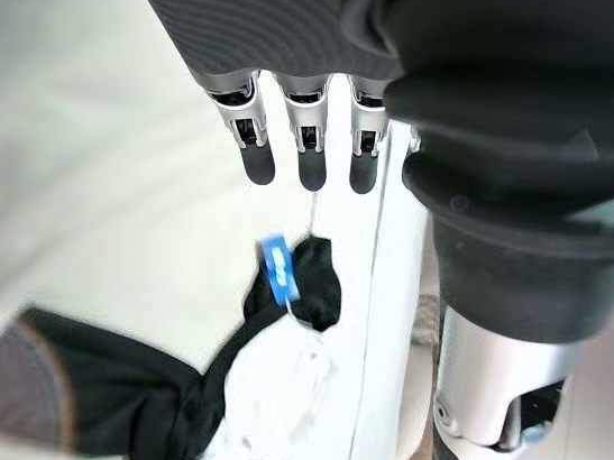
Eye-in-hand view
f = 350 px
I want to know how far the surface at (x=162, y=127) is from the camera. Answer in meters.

Estimated at 0.343 meters.

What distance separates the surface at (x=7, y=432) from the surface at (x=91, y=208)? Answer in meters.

I get 0.190 meters.

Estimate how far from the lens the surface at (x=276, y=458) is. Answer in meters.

Somewhere near 0.461 meters.

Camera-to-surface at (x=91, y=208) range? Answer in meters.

Looks like 0.314 meters.

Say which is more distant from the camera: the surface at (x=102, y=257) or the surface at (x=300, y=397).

That would be the surface at (x=300, y=397).

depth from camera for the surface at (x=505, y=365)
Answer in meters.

Somewhere near 0.063 meters.

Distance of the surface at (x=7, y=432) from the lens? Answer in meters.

0.286 meters, roughly.

